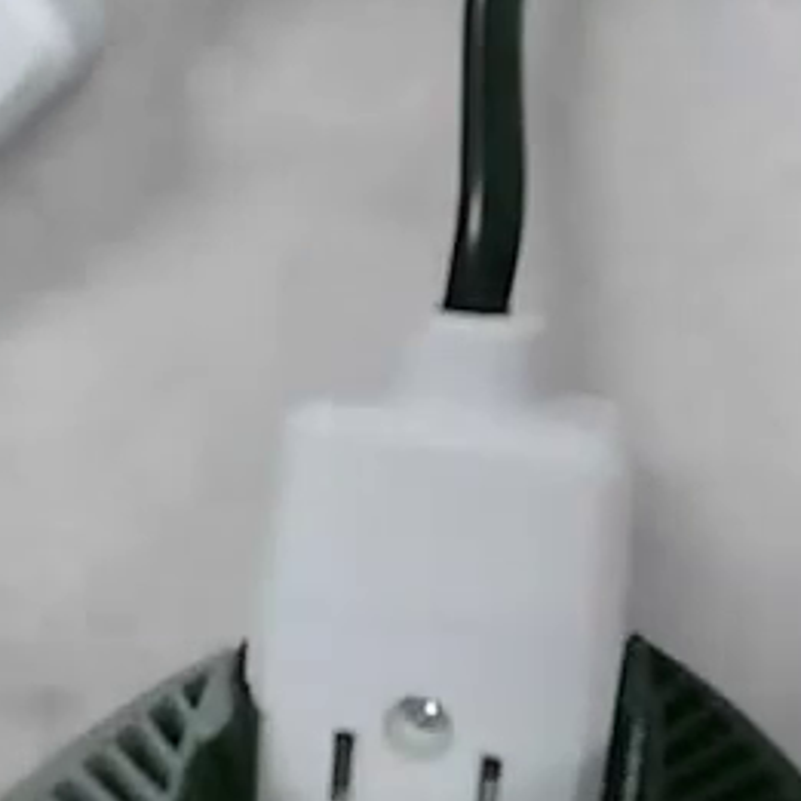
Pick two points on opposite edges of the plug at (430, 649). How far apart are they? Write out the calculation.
True size ≈ 2.9 cm
Edges: (259, 625), (615, 675)
Apparent size = √((615 − 259)² + (675 − 625)²) = 359 px
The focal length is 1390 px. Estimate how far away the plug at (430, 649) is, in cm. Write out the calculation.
Depth = focal length × true size / apparent size = 1390 × 2.9 / 359 = 11.2 cm
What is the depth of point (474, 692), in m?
0.11
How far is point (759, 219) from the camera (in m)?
0.13
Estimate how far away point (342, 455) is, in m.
0.11
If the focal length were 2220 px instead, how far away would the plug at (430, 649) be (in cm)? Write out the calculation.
Depth = focal length × true size / apparent size = 2220 × 2.9 / 359 = 17.9 cm
